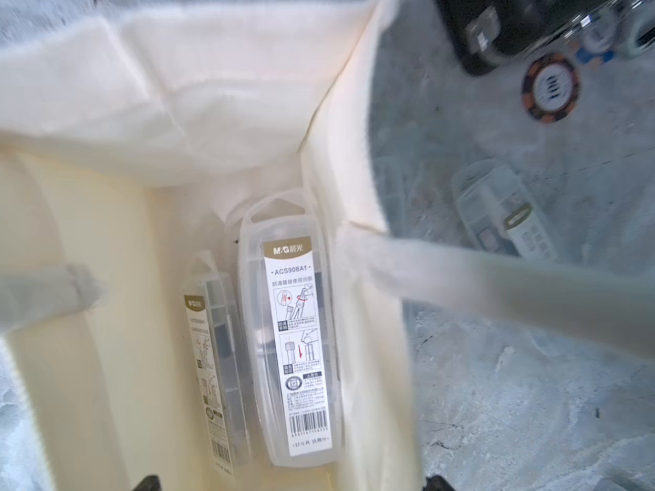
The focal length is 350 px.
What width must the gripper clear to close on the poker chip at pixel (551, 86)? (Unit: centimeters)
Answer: 4.1
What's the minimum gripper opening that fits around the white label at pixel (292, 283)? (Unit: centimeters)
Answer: 2.3
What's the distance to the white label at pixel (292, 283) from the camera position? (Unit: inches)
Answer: 7.0
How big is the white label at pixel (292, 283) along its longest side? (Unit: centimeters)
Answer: 10.9
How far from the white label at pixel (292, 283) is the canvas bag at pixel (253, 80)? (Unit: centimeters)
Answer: 9.4
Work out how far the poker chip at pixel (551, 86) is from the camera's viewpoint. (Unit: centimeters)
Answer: 24.1
